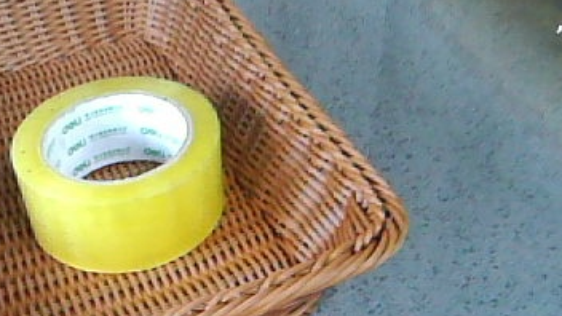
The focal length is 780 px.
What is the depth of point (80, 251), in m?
0.393
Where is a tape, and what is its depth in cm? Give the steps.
Pixel: (138, 222)
Edges: (18, 182), (220, 168)
Size in pixels = √((220 - 18)² + (182 - 168)²) = 202 px
Physical size ≈ 10.1 cm
Distance from the camera = focal length × physical size / size in pixels = 780 × 10.1 / 202 = 39.0 cm
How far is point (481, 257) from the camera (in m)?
0.409
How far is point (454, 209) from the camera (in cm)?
43.7
